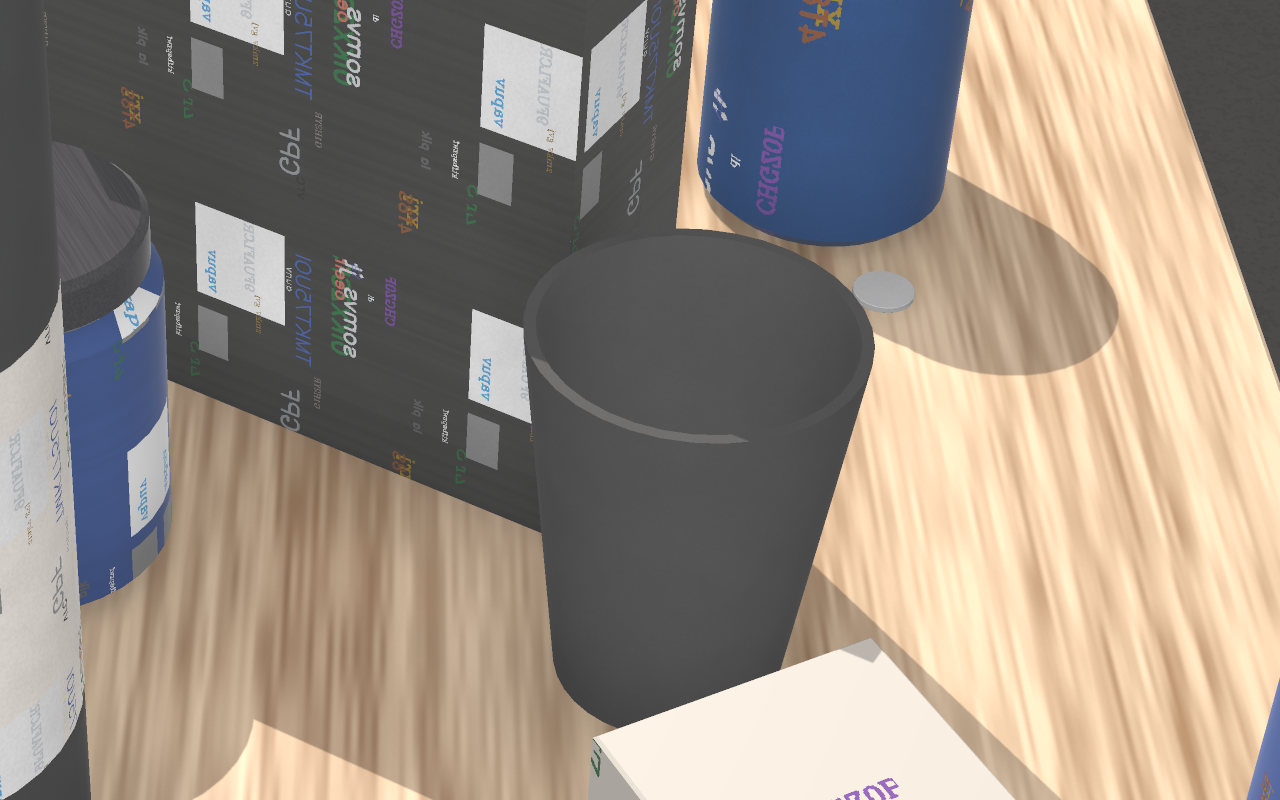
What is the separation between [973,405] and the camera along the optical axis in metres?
0.878

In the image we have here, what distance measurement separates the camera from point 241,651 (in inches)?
30.66

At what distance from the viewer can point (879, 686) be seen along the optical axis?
2.241 ft

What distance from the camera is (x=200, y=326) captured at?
842 millimetres

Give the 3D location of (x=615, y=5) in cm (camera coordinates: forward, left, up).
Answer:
(73.3, 0.6, 9.4)

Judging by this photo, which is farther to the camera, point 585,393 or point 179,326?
point 179,326

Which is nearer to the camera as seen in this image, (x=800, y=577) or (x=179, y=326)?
(x=800, y=577)

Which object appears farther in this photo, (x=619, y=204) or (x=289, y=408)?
(x=289, y=408)

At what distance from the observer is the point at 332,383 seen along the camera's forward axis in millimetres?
829

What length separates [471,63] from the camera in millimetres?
744

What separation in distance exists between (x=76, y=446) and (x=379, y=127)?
10.9 centimetres

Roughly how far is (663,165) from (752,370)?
6.6cm

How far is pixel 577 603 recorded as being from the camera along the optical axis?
2.444 ft

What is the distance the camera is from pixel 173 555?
2.641 ft

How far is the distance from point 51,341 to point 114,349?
4.26 inches

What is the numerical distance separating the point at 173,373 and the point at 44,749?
193 millimetres

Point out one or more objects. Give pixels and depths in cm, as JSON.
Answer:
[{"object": "coin", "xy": [883, 291], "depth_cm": 91.4}]

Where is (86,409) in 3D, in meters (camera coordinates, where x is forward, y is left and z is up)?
(0.742, 0.133, -0.002)
